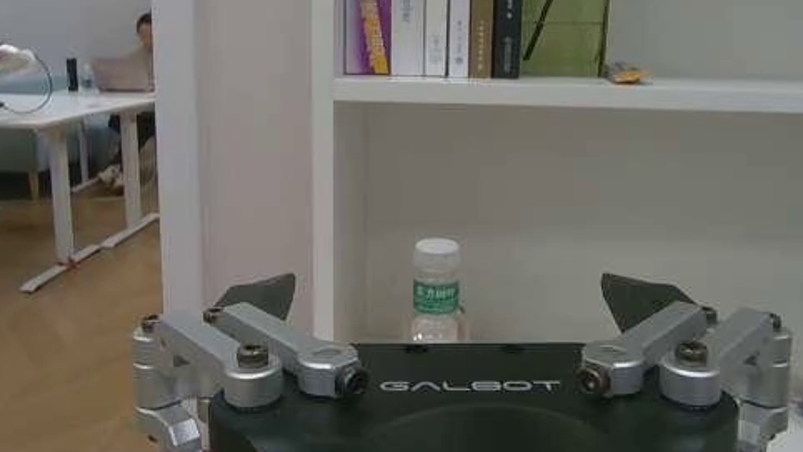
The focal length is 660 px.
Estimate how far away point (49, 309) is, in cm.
259.6
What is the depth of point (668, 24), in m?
0.769
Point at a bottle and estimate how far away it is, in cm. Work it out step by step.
Position in the image: (437, 256)
Edges: (413, 291), (458, 291)
Span in pixels = 458 − 413 = 45 px
Physical span ≈ 3.9 cm
Depth = focal length × physical span / span in pixels = 660 × 3.9 / 45 = 57.2 cm
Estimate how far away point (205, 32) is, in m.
0.802
